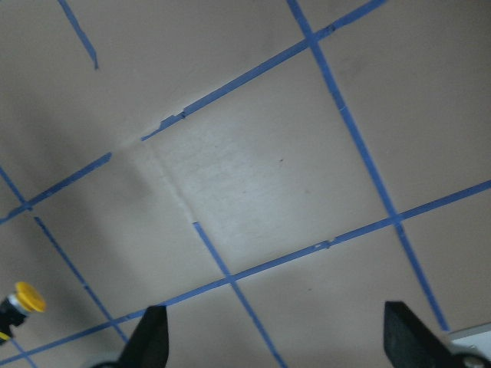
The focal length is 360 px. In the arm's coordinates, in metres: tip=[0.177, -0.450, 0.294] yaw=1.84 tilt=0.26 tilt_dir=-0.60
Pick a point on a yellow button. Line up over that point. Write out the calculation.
Yellow button: pixel (29, 298)
Where the gripper would land: (305, 163)
Gap right in the image ≈ -0.322 m
Gap up in the image ≈ -0.148 m
Image right, in the arm's axes = (cos(yaw), sin(yaw)) = (cos(1.84), sin(1.84)) = (-0.266, 0.964)
Image up, in the arm's axes = (-sin(yaw), cos(yaw)) = (-0.964, -0.266)
Move = gap right × image right + gap up × image up = -0.322 × (-0.266, 0.964) + (-0.148) × (-0.964, -0.266) = (0.228, -0.271) m
Goal = tip + move = (0.177, -0.450) + (0.228, -0.271) = (0.405, -0.721) m
Distance to move = √(0.228² + (-0.271)²) = 0.354 m
Lined up to begin with (within 0.02 m)? 0.354 ≥ 0.02, so no
